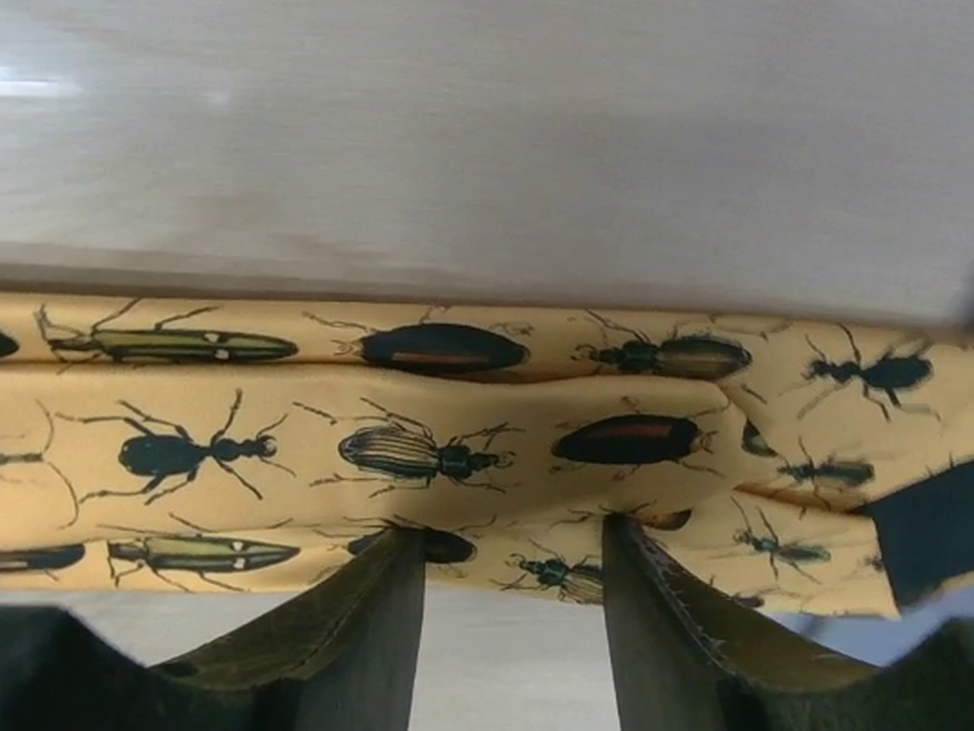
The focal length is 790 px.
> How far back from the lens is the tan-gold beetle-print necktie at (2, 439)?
11.5 cm.
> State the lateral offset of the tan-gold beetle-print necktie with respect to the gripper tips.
7.4 cm to the left.
